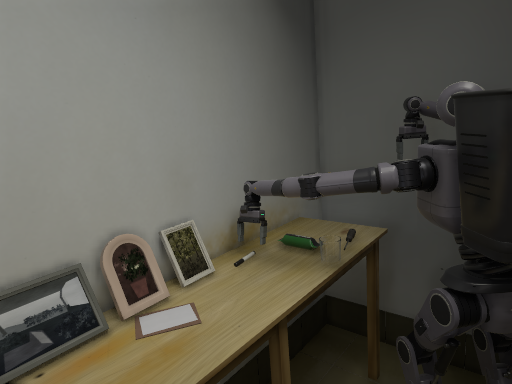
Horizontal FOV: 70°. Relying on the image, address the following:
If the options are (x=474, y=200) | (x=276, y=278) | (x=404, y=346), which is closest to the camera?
(x=474, y=200)

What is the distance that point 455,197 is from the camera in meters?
1.095

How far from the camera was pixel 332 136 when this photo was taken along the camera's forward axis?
6.701ft

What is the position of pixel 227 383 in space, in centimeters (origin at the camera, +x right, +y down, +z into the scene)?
(-12.5, 84.2, 160.8)

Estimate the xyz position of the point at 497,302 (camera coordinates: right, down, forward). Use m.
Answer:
(0.705, 0.322, 1.067)

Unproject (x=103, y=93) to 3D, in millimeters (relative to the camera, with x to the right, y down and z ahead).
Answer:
(-452, -292, 1084)

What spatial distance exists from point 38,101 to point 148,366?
723mm

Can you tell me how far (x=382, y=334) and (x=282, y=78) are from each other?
1527 millimetres

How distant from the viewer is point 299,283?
1.220 m

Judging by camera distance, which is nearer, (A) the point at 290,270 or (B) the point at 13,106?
(B) the point at 13,106

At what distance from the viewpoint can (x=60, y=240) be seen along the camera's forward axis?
1018 millimetres

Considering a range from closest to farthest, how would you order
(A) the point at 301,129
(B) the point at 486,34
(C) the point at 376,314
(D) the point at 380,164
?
(D) the point at 380,164, (B) the point at 486,34, (C) the point at 376,314, (A) the point at 301,129

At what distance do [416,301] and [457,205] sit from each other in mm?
1027

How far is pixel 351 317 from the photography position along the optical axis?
7.230 ft

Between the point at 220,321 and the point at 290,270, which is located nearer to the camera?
the point at 220,321

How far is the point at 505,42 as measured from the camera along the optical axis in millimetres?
1480

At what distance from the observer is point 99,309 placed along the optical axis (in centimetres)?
102.3

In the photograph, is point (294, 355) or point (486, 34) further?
point (294, 355)

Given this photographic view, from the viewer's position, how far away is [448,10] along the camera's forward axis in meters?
1.578

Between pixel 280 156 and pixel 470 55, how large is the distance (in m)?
0.928

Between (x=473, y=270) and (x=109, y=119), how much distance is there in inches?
47.06

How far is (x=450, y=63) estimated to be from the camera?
1615 mm

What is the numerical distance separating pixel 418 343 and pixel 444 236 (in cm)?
67.2
